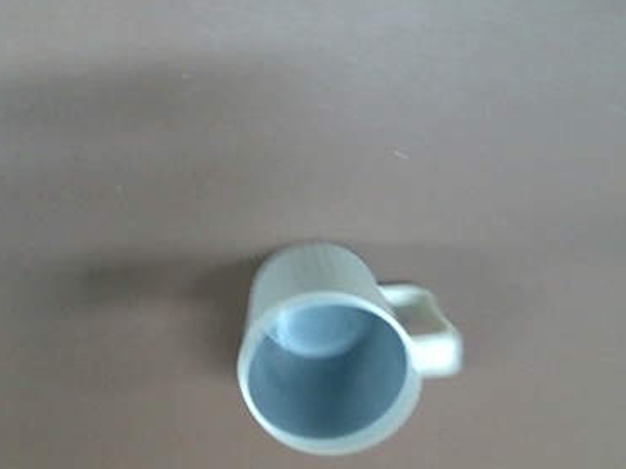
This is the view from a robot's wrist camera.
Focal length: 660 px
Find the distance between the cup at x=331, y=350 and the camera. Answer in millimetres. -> Close to 401 millimetres.
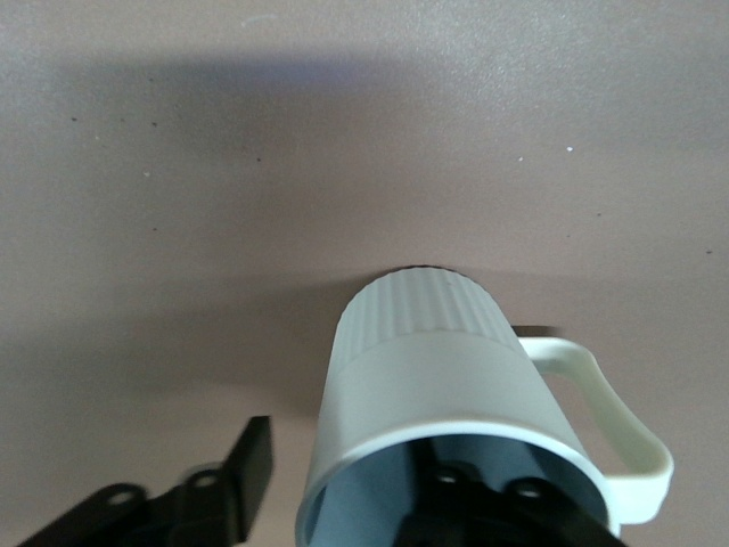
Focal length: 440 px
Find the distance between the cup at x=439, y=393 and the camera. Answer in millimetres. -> Close to 104 millimetres.
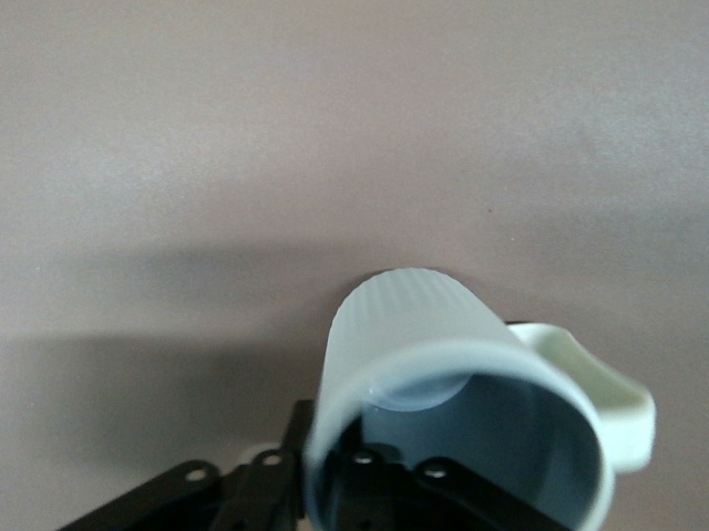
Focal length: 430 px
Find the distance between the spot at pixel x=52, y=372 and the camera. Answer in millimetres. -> Close to 245 millimetres.
